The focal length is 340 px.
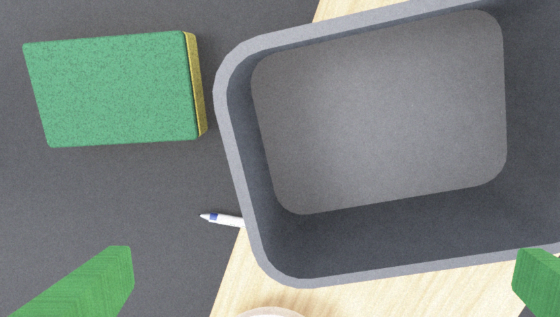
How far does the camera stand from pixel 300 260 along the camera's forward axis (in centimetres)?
21.8

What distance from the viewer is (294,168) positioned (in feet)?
0.891

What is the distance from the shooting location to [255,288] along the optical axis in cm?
30.8

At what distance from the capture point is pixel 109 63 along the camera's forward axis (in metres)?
0.231

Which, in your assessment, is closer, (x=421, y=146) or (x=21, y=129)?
(x=421, y=146)

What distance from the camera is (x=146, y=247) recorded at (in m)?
0.305

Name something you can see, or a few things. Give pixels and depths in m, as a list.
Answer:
- bin [396,139]: 0.260 m
- sponge [118,88]: 0.236 m

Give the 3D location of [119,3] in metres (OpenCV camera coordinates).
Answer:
(-0.117, -0.112, 0.249)

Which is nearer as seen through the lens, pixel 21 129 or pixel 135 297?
pixel 21 129

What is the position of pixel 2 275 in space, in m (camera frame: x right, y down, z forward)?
(-0.262, 0.111, 0.323)

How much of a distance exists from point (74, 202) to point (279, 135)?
0.188 meters

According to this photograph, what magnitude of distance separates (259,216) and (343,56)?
0.130m

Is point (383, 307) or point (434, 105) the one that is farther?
point (383, 307)

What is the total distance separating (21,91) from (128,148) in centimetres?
9.3

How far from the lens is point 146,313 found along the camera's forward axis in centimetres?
32.5

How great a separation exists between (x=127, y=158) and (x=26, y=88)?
94 millimetres

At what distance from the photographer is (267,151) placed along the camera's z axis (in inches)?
10.58

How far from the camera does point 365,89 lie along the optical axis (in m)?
0.251
